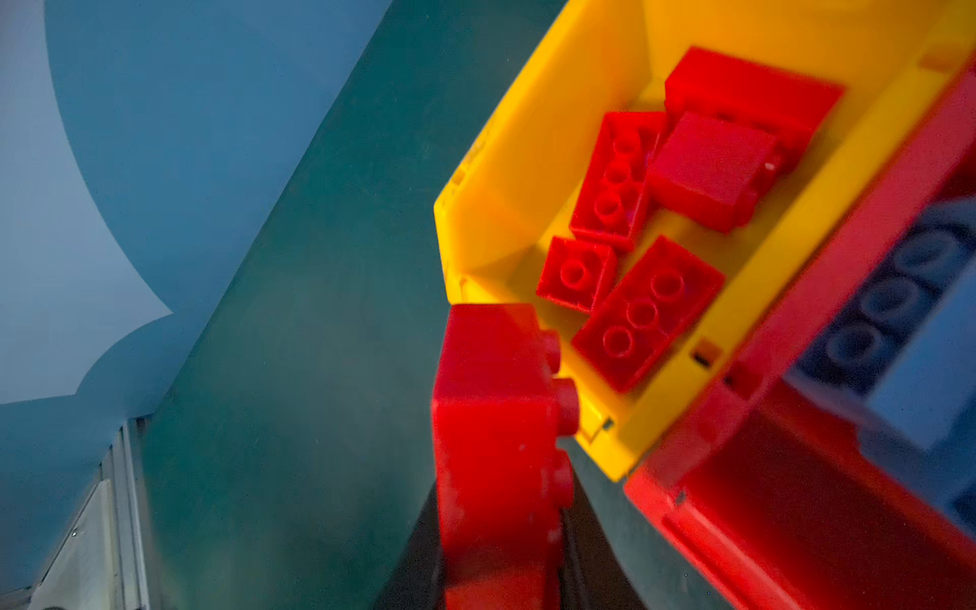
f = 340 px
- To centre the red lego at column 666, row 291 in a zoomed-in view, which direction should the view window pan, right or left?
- Right
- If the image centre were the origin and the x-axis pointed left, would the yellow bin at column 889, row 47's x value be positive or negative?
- Negative
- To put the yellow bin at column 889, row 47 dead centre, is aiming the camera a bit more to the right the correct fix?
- Yes
